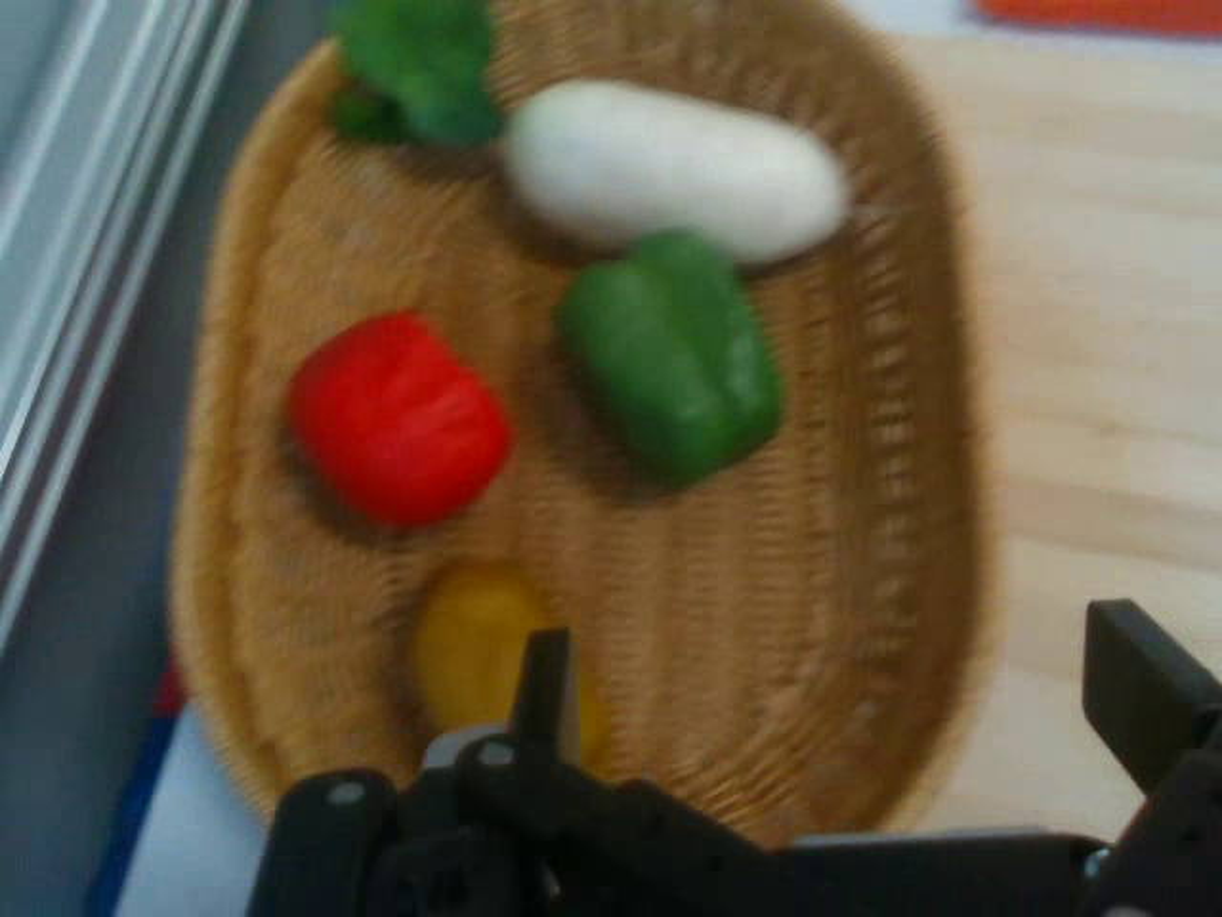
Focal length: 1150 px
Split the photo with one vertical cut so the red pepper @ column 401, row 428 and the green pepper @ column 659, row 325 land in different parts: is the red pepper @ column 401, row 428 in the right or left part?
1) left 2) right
1)
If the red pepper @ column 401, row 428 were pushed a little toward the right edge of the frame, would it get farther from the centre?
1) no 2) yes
1)
